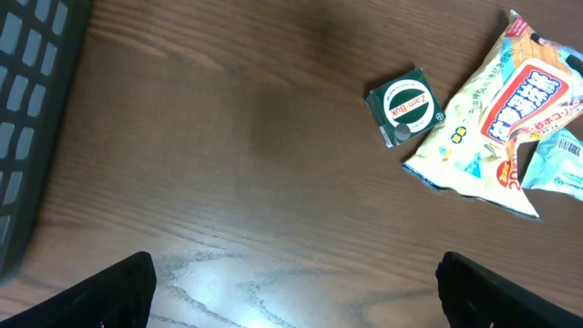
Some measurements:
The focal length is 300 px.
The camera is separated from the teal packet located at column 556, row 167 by 34.5 centimeters.
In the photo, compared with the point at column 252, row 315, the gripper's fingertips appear higher.
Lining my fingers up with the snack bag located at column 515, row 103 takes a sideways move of 22.0 centimeters to the right.
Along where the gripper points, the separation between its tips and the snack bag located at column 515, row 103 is 21.7 centimeters.
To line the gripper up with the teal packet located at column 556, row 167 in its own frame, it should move 31.0 centimeters to the right and 8.2 centimeters down.
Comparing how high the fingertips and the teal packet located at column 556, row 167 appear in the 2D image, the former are lower.
